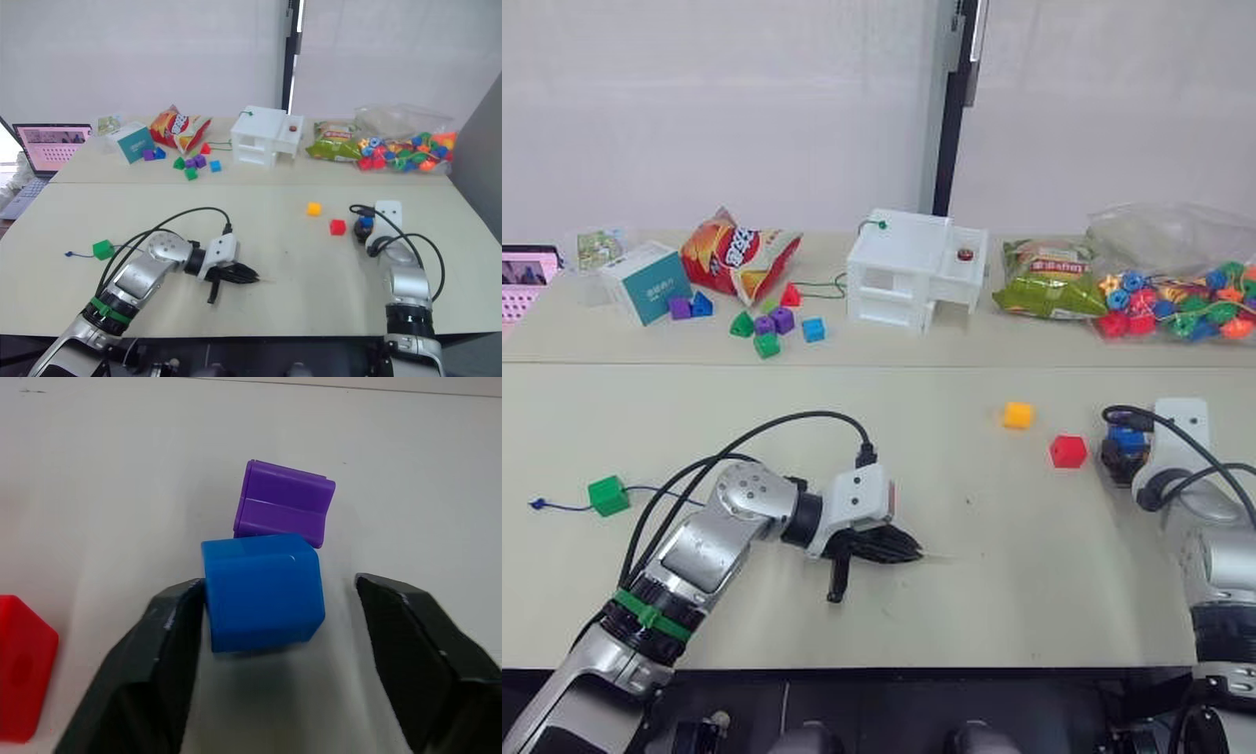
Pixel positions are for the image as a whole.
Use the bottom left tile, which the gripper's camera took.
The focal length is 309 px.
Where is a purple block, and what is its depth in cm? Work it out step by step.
Pixel: (283, 512)
Edges: (241, 497), (325, 515)
Size in the image = √((325 - 241)² + (515 - 497)²) = 86 px
Real size ≈ 3.0 cm
Distance from the camera = focal length × real size / size in the image = 309 × 3.0 / 86 = 10.8 cm
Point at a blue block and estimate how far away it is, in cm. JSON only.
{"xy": [261, 590], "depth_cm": 8.3}
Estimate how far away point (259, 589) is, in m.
0.083
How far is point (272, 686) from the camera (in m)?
0.093
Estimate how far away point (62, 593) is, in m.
0.100
